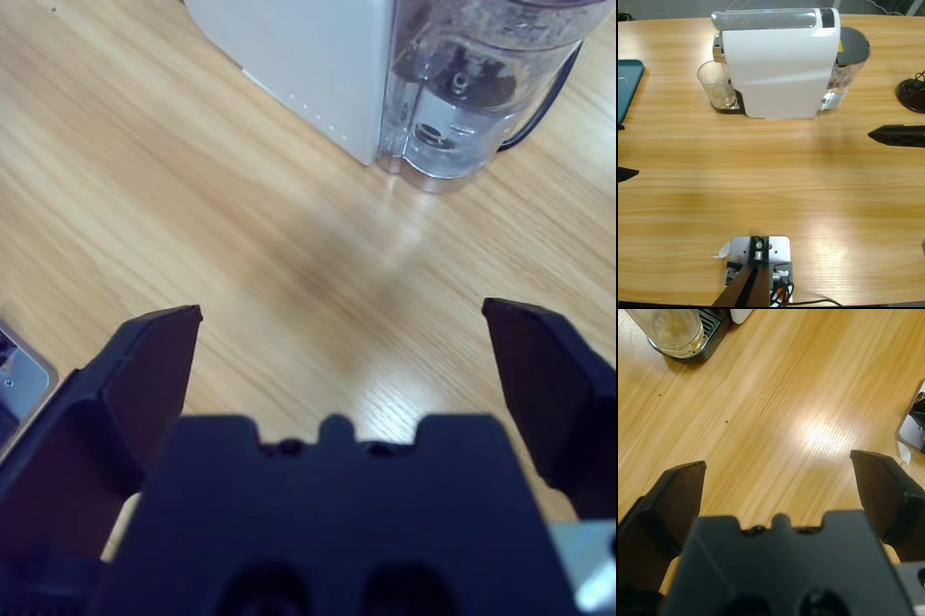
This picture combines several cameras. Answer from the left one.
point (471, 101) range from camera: 17.6 centimetres
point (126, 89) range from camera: 31.9 centimetres
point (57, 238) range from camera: 31.4 centimetres
